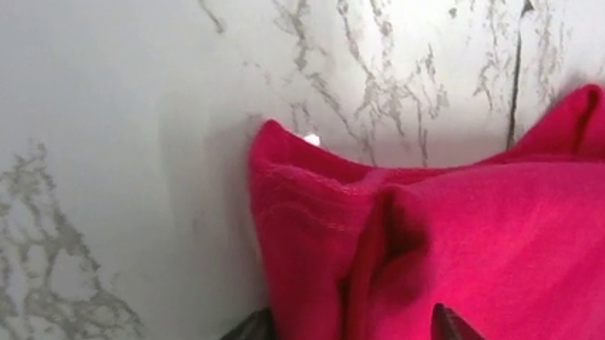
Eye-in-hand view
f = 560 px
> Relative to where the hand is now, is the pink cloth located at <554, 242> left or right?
right
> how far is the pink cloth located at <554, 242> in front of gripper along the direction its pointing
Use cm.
4.0
